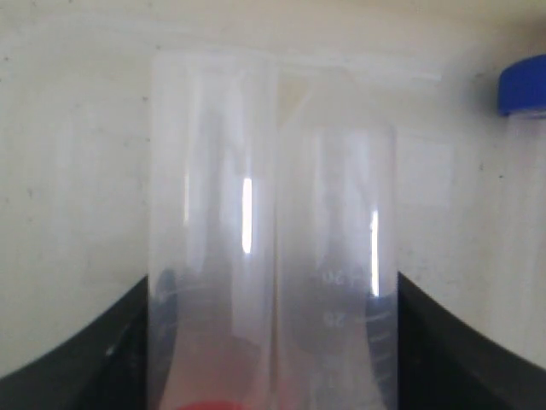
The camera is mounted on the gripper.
How far from the camera would you say the spot at pixel (298, 114) is? Tell me briefly.
=> 12.1 cm from the camera.
Need to know the nearer one: the spot at pixel (58, 380) or the spot at pixel (463, 209). Tell me briefly.
=> The spot at pixel (58, 380), it seems.
What's the camera's distance to the spot at pixel (98, 56)? Tell me briefly.
=> About 11.4 cm.
In this picture, how far from the camera is the spot at pixel (453, 299)? Answer in a sentence.
=> I'd estimate 13.3 cm.
Tell me the distance between the spot at pixel (98, 56) and the spot at pixel (463, 209). Tell me briefly.
=> Somewhere around 11.4 cm.
